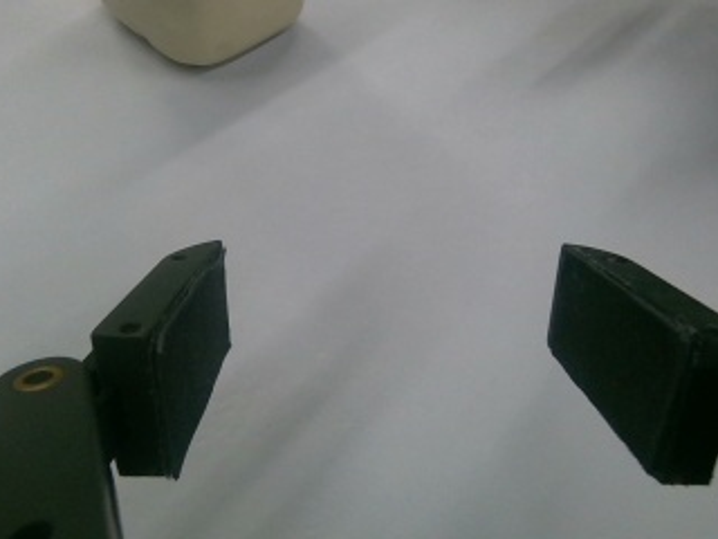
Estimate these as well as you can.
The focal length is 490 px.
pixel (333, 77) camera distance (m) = 0.24
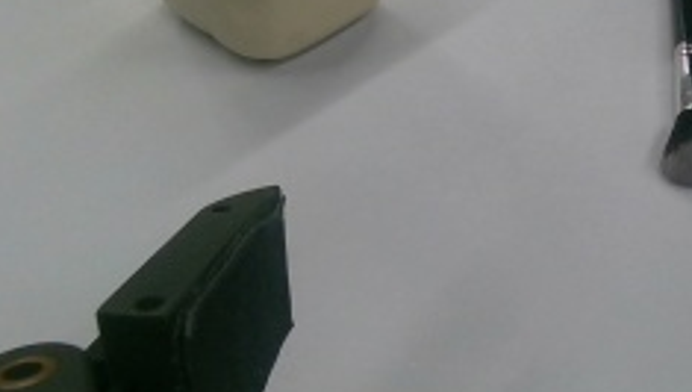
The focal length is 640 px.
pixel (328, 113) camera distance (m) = 0.26
